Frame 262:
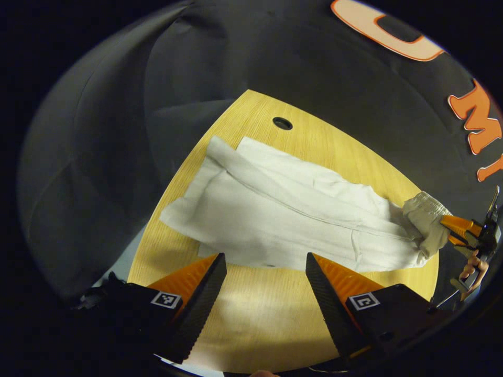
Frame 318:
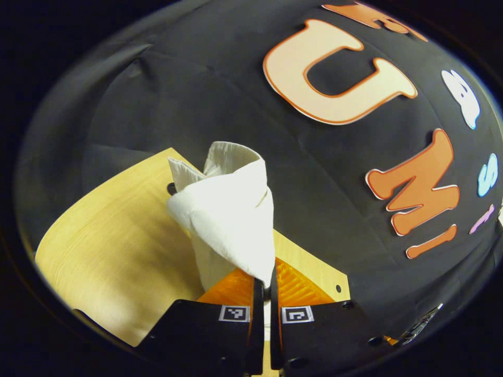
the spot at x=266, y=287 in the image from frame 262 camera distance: 18.5 cm
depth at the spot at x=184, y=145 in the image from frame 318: 53.6 cm
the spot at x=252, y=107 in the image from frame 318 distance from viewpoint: 38.7 cm
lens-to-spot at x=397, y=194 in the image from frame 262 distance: 41.9 cm
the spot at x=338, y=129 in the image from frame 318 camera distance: 34.0 cm
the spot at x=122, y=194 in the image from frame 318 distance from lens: 35.7 cm
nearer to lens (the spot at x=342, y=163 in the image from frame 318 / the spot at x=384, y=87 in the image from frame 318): the spot at x=384, y=87 in the image from frame 318
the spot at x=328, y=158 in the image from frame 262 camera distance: 38.6 cm
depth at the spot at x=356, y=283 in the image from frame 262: 7.8 cm
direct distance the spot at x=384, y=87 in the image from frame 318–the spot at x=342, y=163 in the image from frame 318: 26.0 cm
